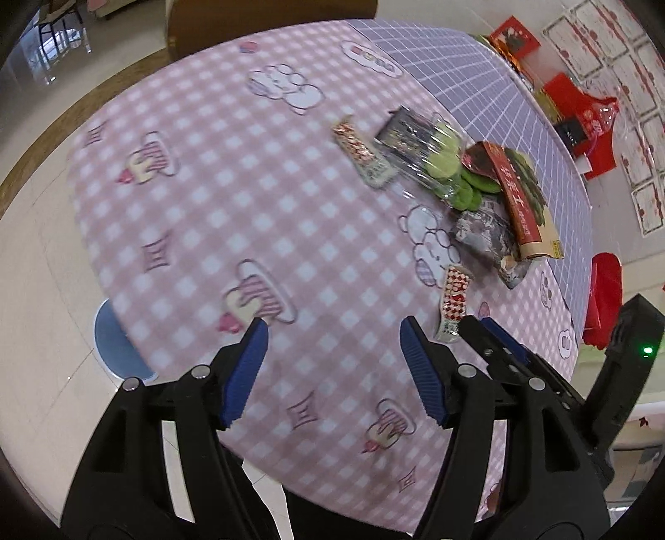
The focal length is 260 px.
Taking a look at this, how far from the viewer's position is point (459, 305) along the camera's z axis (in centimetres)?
22.5

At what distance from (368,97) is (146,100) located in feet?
0.792

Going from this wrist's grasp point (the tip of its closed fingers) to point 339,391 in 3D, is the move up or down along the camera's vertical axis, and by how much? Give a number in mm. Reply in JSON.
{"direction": "down", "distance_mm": 68}

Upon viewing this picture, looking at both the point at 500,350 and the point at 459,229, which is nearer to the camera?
the point at 500,350

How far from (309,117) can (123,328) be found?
24.0 cm

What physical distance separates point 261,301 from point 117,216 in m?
0.134

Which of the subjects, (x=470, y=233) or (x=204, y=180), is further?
(x=470, y=233)

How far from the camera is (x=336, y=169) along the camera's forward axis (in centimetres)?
21.7

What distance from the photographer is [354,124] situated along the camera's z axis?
23.7cm

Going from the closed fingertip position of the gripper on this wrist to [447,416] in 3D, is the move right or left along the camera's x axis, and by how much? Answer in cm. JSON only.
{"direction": "right", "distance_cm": 3.5}

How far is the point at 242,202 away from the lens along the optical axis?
0.182m

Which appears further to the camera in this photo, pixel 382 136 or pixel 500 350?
pixel 382 136

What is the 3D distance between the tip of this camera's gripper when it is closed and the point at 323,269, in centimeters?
6.8

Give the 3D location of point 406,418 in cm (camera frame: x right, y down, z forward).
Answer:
(6.5, 14.6, 19.1)

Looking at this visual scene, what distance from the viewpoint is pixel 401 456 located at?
0.592ft

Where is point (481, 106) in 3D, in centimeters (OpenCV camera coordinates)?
(28.0, -28.7, 36.8)

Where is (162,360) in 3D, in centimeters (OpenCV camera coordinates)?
(-11.8, 7.2, 13.7)

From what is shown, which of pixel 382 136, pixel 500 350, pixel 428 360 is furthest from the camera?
pixel 382 136

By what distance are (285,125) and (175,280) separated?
6.30 inches

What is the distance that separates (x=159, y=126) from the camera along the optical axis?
0.165 meters

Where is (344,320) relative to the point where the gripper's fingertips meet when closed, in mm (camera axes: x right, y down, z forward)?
(8, 14, 61)

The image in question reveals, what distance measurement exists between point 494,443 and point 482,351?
0.221 meters

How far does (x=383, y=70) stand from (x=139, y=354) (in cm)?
41.3

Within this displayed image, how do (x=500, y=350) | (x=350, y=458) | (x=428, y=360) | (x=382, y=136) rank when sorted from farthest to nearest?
(x=382, y=136)
(x=350, y=458)
(x=500, y=350)
(x=428, y=360)

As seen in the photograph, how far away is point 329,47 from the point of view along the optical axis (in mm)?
258

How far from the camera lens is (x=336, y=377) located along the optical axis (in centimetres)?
17.9

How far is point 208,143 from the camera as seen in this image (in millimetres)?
180
